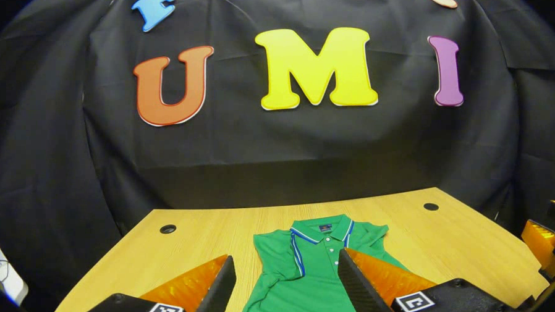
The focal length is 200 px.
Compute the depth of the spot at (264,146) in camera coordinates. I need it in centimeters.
Approximately 57.1 centimetres.
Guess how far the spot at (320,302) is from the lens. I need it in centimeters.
Depth: 24.7 centimetres.
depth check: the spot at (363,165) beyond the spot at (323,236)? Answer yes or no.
Yes
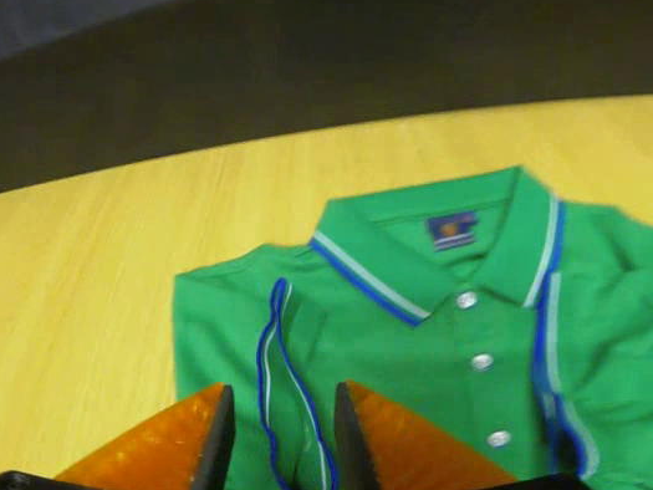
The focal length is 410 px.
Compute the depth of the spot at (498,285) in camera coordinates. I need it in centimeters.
Approximately 25.6 centimetres.
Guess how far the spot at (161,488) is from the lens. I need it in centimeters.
Depth: 6.5 centimetres.
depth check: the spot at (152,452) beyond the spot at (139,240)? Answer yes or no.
No
